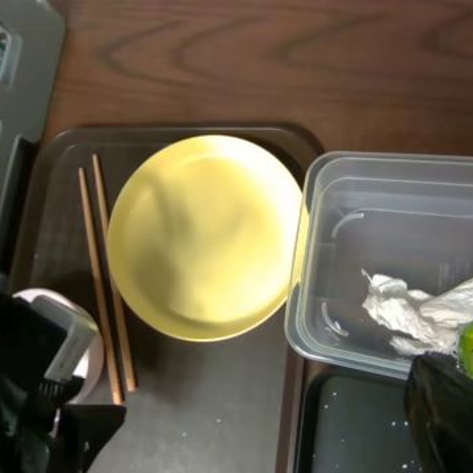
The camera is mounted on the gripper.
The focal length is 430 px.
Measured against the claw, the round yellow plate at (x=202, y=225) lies right.
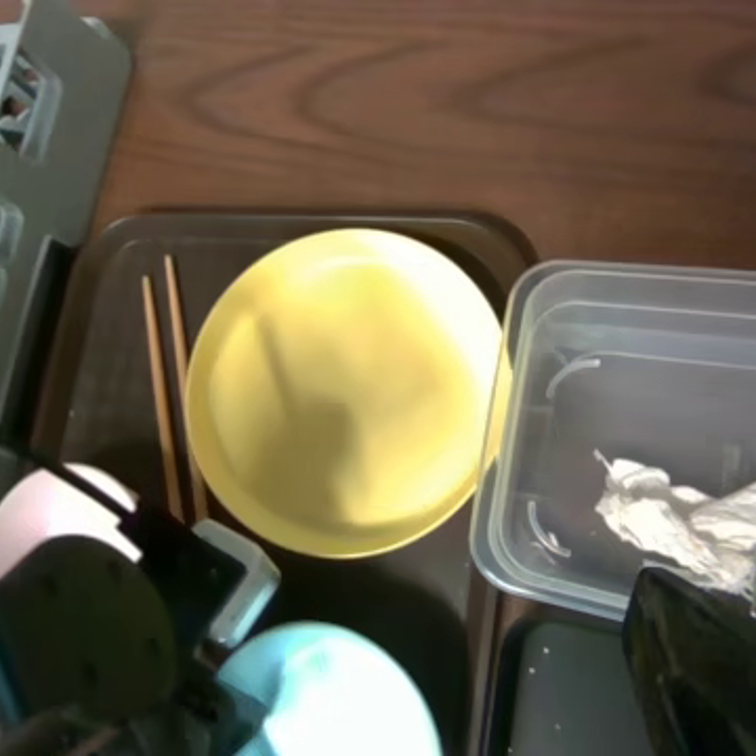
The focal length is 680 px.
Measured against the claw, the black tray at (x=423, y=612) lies right.
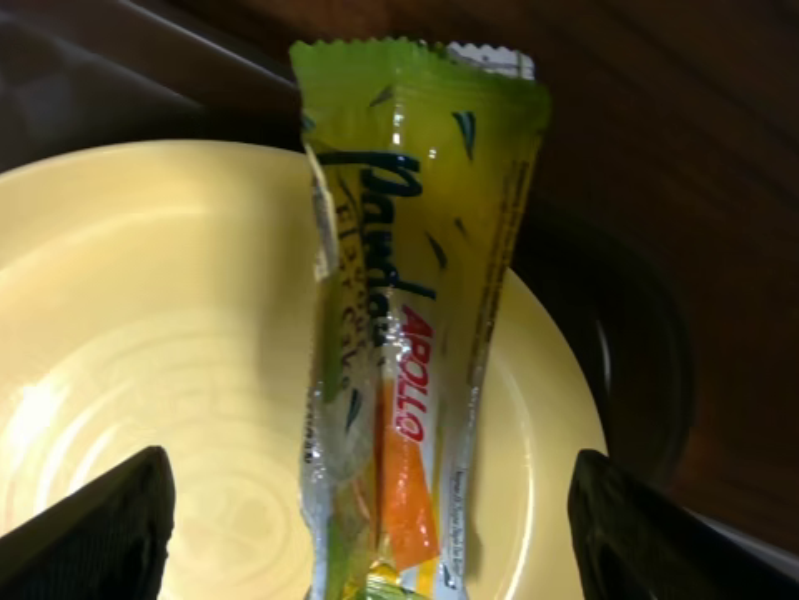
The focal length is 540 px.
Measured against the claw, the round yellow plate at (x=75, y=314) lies left.
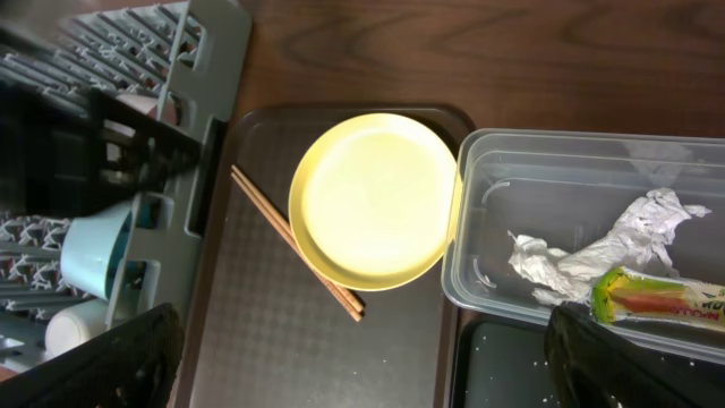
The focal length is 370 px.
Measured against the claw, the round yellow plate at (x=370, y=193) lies right.
